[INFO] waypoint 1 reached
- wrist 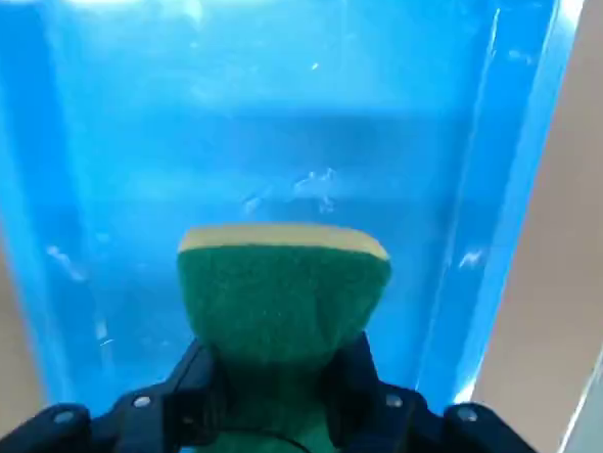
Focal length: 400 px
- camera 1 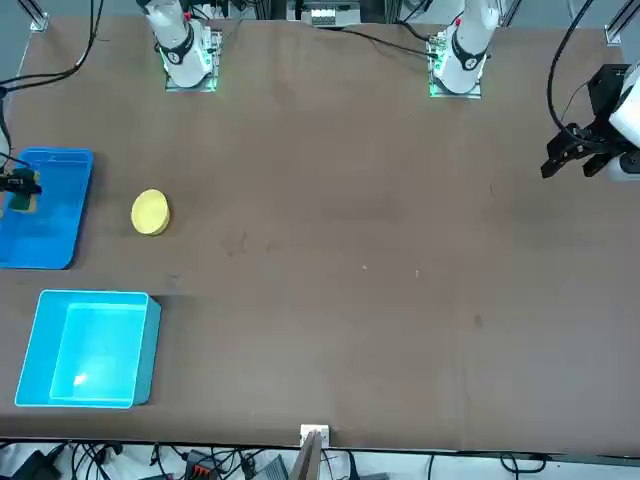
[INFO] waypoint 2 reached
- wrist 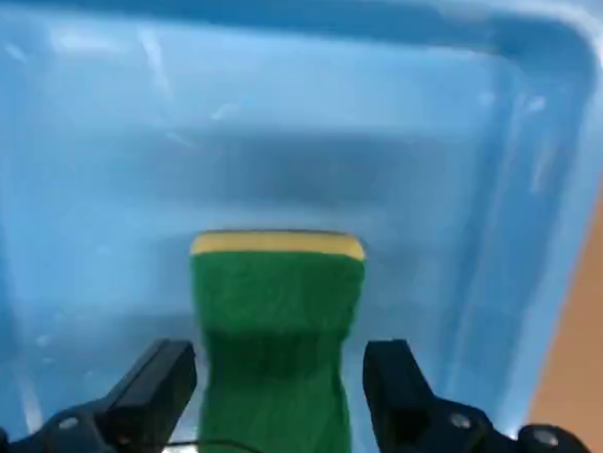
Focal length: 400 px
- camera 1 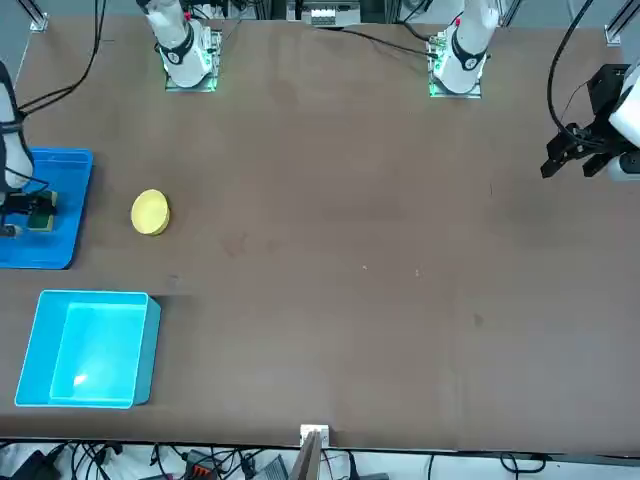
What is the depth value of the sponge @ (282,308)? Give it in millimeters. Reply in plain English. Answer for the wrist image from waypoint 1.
Its depth is about 114 mm.
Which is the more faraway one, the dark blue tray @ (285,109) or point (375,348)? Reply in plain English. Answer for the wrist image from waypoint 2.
The more distant is the dark blue tray @ (285,109).
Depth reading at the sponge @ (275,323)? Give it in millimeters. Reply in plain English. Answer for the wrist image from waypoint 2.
163 mm, roughly.
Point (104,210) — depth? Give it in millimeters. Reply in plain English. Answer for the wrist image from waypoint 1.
Approximately 217 mm.
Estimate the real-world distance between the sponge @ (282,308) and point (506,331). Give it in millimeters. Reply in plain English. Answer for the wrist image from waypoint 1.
Around 226 mm.
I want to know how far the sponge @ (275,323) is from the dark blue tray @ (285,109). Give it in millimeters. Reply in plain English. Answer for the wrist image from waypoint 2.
~88 mm
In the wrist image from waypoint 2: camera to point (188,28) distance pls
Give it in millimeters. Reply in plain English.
It's about 150 mm away.
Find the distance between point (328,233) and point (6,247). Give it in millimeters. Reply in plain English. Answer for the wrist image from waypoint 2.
Just about 137 mm.
